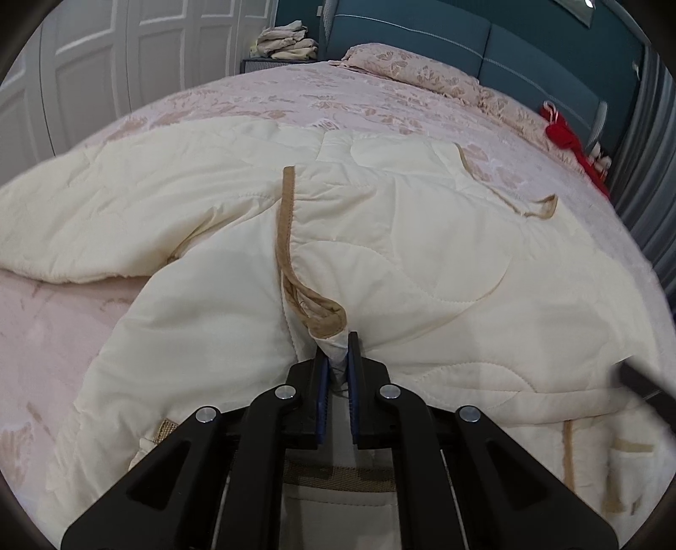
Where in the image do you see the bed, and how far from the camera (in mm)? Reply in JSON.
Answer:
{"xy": [295, 97], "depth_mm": 408}

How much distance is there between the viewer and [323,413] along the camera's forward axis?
0.07 m

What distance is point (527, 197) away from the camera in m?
0.32

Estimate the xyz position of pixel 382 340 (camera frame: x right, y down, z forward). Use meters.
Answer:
(0.020, 0.030, 0.114)

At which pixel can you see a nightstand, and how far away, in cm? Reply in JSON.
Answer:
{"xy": [266, 65], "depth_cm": 116.8}

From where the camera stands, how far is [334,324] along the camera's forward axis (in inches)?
4.27

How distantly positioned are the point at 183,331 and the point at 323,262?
0.239ft

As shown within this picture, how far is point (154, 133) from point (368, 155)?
0.22 metres

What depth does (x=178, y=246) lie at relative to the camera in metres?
0.12

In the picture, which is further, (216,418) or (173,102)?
(173,102)

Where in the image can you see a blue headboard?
[423,34]

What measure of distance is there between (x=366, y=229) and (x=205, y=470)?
130 mm

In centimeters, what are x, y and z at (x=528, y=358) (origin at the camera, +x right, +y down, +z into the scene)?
(11.1, 4.9, 11.6)

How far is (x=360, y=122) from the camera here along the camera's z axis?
35.1cm

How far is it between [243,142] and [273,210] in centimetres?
9.5

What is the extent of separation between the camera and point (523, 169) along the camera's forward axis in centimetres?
43.5

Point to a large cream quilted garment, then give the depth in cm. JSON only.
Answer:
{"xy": [423, 262], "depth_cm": 13.7}

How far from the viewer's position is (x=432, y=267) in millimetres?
137

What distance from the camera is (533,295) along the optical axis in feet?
0.48

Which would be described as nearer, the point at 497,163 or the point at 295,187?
the point at 295,187

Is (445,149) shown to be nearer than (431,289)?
No
